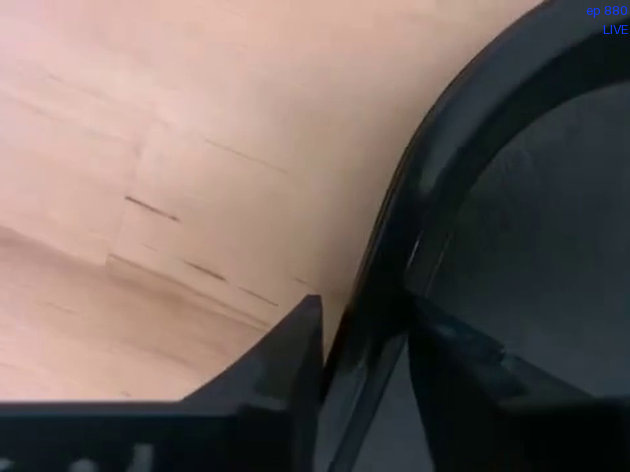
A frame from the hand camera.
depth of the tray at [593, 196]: 105 millimeters
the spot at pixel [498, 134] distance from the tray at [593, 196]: 33 millimeters
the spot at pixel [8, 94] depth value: 105 millimeters
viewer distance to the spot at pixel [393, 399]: 113 millimeters
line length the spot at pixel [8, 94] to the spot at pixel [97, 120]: 22 millimeters
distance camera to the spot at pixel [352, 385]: 100 millimeters
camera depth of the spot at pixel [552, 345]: 114 millimeters
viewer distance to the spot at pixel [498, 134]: 97 millimeters
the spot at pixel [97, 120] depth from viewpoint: 105 millimeters
